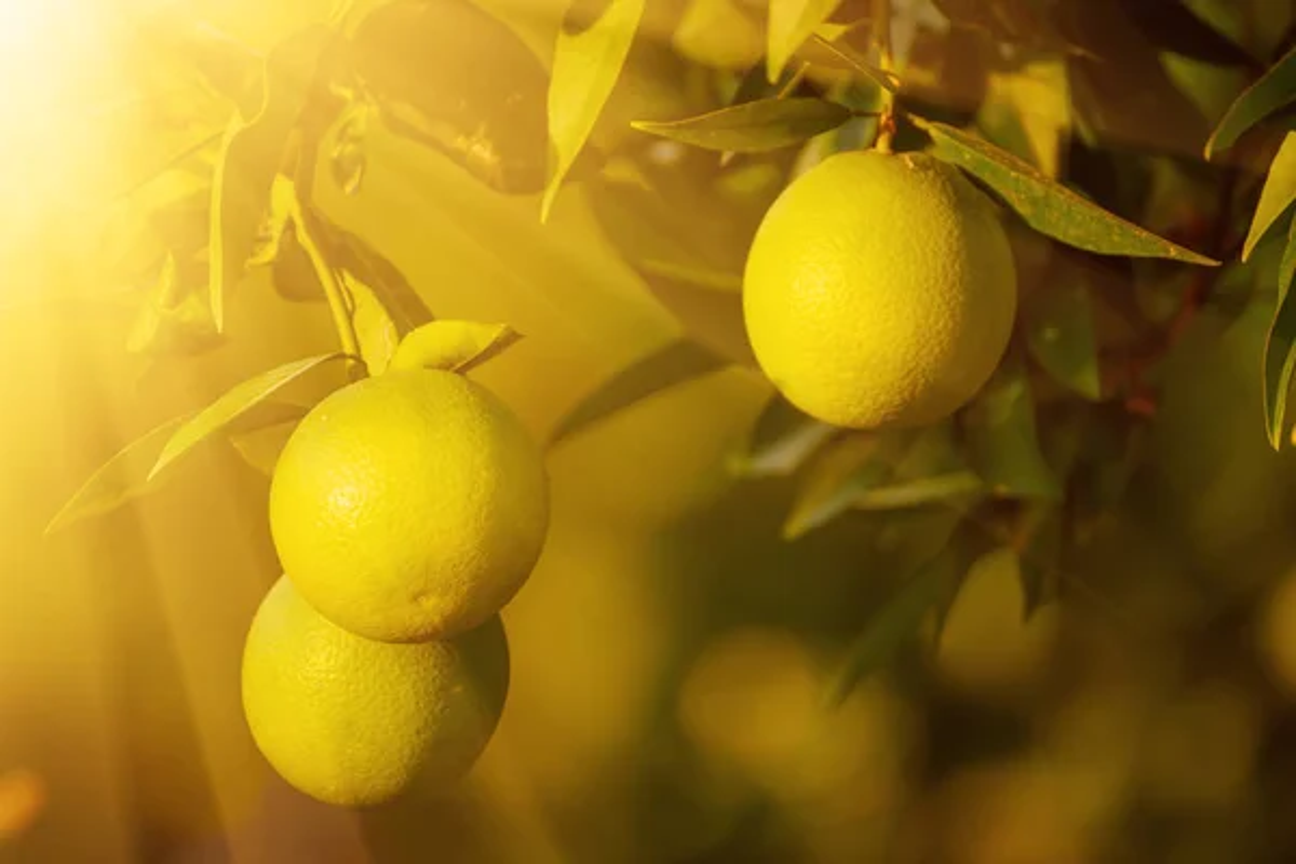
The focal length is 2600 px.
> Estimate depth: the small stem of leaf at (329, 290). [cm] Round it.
Approx. 75 cm
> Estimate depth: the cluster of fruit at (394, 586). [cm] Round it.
Approx. 67 cm
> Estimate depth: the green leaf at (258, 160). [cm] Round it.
Approx. 75 cm
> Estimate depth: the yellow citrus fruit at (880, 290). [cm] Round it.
Approx. 68 cm
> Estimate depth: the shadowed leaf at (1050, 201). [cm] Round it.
Approx. 67 cm
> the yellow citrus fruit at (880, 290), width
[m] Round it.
Approx. 0.07 m
